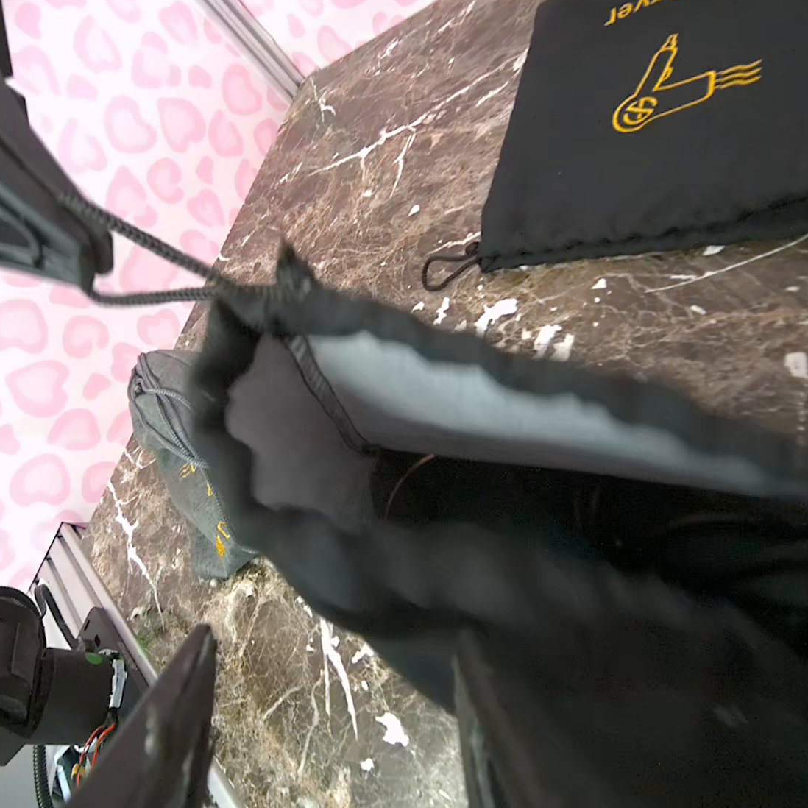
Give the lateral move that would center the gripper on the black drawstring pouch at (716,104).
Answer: right: 8.2 inches
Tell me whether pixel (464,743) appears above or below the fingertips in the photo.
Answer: below
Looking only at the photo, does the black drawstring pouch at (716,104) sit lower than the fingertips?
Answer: no
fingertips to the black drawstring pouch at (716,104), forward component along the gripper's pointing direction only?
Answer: 9.5 inches
